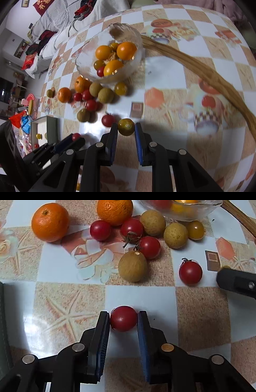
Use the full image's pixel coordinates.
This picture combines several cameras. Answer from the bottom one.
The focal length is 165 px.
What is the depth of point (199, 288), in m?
0.156
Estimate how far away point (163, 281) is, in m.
0.154
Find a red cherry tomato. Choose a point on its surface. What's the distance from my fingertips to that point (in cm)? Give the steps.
Where the fingertips would meet: at (123, 316), depth ≈ 13.1 cm
Red cherry tomato: at (123, 319), depth ≈ 11.3 cm
Forward = object depth − fingertip depth = 11.3 − 13.1 = -1.8 cm
Right of the fingertips ≈ 0.0 cm
Down from the fingertips ≈ -0.3 cm
Total distance = √(forward² + right² + down²) = √((-1.8)² + 0.0² + (-0.3)²) = 1.8 cm
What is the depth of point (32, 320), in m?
0.128
